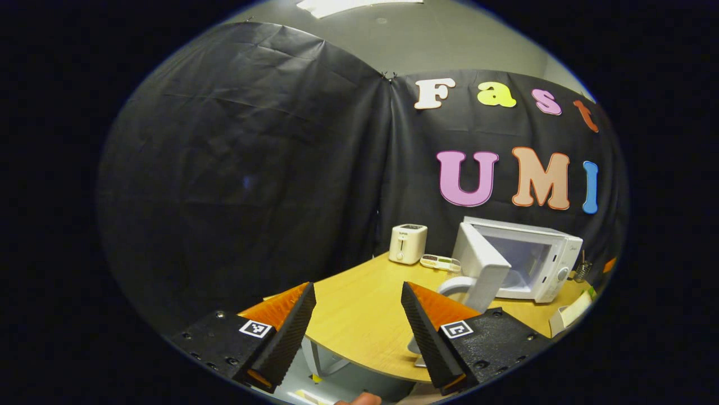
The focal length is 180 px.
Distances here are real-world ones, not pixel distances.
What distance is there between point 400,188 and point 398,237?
0.337m

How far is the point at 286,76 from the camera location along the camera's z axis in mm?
463

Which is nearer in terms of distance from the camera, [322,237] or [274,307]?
[274,307]

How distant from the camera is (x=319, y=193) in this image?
67.0cm

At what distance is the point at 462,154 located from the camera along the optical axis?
28.24 inches

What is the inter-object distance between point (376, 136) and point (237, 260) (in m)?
0.895

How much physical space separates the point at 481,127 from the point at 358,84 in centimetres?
68.5

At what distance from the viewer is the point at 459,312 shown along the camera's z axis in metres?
0.082

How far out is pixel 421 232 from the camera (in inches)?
27.53

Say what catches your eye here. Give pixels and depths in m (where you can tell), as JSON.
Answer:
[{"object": "white toaster", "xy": [408, 243], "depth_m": 0.686}, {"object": "microwave", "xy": [533, 259]}]

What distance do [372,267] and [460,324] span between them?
0.607m

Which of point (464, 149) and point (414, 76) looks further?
point (414, 76)

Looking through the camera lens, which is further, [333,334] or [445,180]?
[445,180]

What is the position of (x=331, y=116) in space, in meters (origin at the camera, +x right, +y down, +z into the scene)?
(-0.114, -0.426, 0.662)

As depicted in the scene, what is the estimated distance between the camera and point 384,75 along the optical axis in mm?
966

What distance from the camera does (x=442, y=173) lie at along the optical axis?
0.786 meters

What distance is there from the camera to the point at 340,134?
0.711 m

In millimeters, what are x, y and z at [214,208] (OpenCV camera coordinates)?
(-414, 9, 395)
